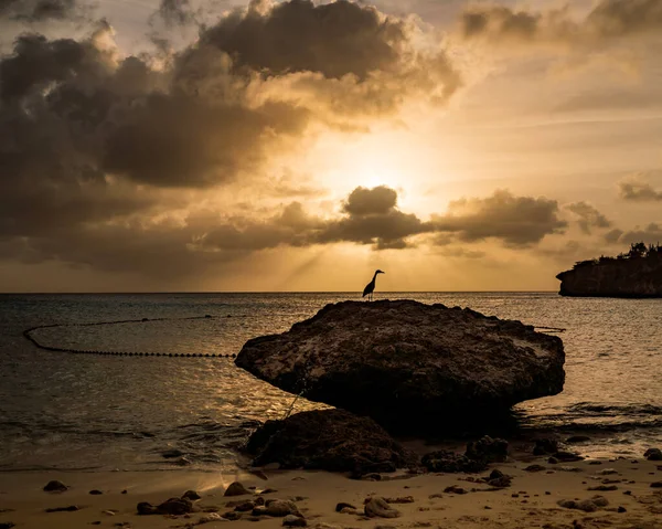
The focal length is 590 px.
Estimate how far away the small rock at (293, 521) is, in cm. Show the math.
Endpoints: (282, 521), (307, 521)
True size ≈ 27.5 cm
Apparent size = 307 − 282 = 25 px
Distance = focal length × true size / apparent size = 590 × 27.5 / 25 = 649.0 cm
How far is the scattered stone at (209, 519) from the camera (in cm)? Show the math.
Endpoints: (197, 523), (224, 519)
True size ≈ 32.3 cm
Apparent size = √((224 − 197)² + (523 − 519)²) = 27 px
Distance = focal length × true size / apparent size = 590 × 32.3 / 27 = 705.8 cm
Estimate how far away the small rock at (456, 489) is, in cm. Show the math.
Endpoints: (443, 489), (467, 491)
True size ≈ 32.2 cm
Apparent size = √((467 − 443)² + (491 − 489)²) = 24 px
Distance = focal length × true size / apparent size = 590 × 32.2 / 24 = 791.6 cm
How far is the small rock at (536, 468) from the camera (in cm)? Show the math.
Endpoints: (524, 468), (546, 468)
True size ≈ 35.5 cm
Apparent size = 546 − 524 = 22 px
Distance = focal length × true size / apparent size = 590 × 35.5 / 22 = 952.0 cm
